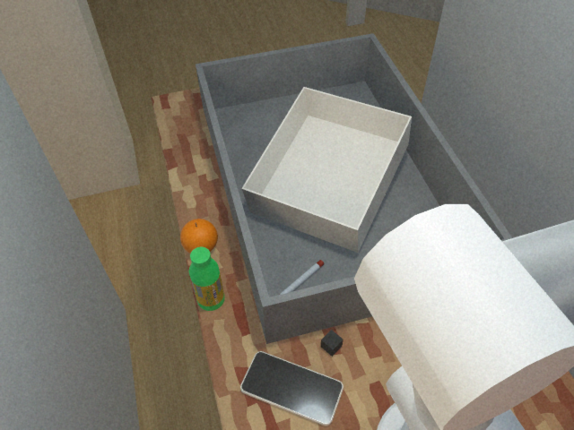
the point at <239, 188> behind the marker near <303, 277> (depth) (cm)	14
the point at <387, 56> behind the bottle near <206, 279> (depth) (cm)	31
the block near <331, 342> behind the point at <464, 276> (depth) (cm)	49
the point at <51, 356> behind the phone near <292, 388> (depth) (cm)	19
viewer distance to the point at <419, 108> (cm)	101
the point at <254, 416> range from camera (cm)	77
direct distance the block near <331, 342>–the bottle near <206, 279> (cm)	21
